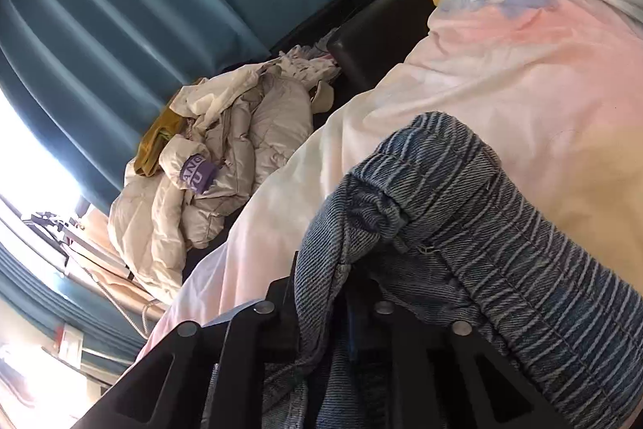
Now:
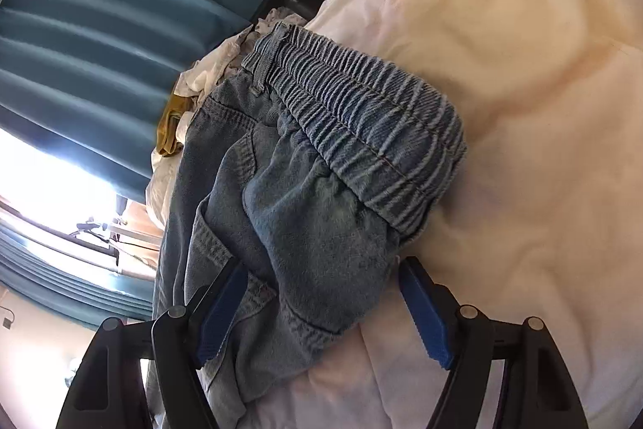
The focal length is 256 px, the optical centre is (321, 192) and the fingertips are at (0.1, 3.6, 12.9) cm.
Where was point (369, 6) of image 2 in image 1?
[537, 127]
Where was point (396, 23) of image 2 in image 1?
[571, 173]
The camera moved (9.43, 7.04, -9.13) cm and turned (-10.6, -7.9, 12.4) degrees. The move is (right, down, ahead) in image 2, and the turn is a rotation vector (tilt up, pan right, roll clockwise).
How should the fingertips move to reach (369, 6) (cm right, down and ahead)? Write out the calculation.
Match in image 1: (537, 127)
Lens distortion: too large to triangulate
Depth by eye ≈ 17.7 cm
Right of the camera ≈ 4.2 cm
Down from the camera ≈ -16.3 cm
Offset = (right, down, depth) − fingertips = (4.2, -16.3, 17.7) − (0.1, 3.6, 12.9) = (4.1, -19.9, 4.8) cm
Would the fingertips close on that exact spot? no
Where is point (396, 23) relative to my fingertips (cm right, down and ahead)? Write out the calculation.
Match in image 1: (571, 173)
Lens distortion: too large to triangulate
Depth by eye ≈ 15.6 cm
Right of the camera ≈ 5.7 cm
Down from the camera ≈ -12.7 cm
Offset = (right, down, depth) − fingertips = (5.7, -12.7, 15.6) − (0.1, 3.6, 12.9) = (5.6, -16.3, 2.7) cm
Would the fingertips close on that exact spot? no
